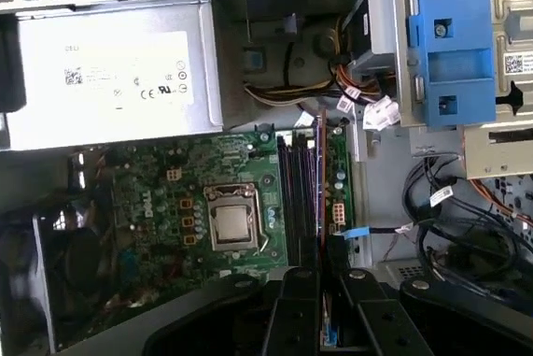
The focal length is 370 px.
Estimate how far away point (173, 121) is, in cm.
22.0
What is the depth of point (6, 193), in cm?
22.9
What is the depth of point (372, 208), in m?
0.386
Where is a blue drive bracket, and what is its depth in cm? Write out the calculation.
Pixel: (451, 33)
Edge pixels: (417, 53), (492, 49)
Apparent span = √((492 − 417)² + (53 − 49)²) = 75 px
Physical span ≈ 4.2 cm
Distance from the camera = focal length × physical span ÷ apparent span = 370 × 4.2 ÷ 75 = 20.7 cm
